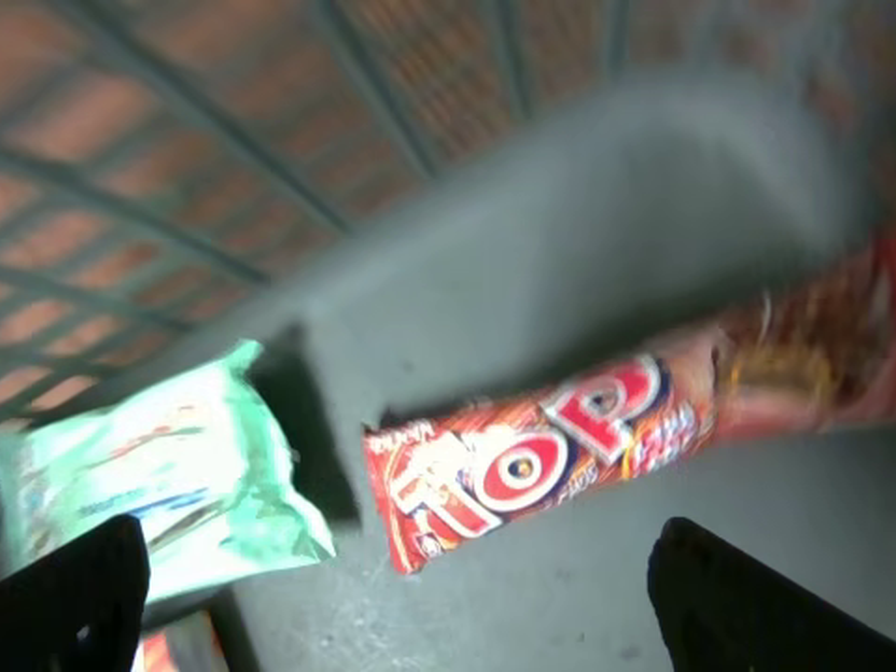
Question: How far should you strafe to line up with the green wipes pack?
[A] 7.7 centimeters left
[B] 7.7 centimeters right
Answer: [A]

Question: Determine the left-right offset of the red-brown snack packet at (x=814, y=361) from the fingertips.
[A] 12.1 centimeters left
[B] 12.1 centimeters right
Answer: [B]

Question: How much reach is still needed along the approach axis to get level with the green wipes pack?
[A] 10.0 centimeters
[B] 19.1 centimeters
[C] 5.2 centimeters
[D] 36.7 centimeters
Answer: [A]

Question: Along the gripper's pointing direction, would the red-brown snack packet lie beyond a 20 centimeters advance?
[A] No
[B] Yes
Answer: [A]

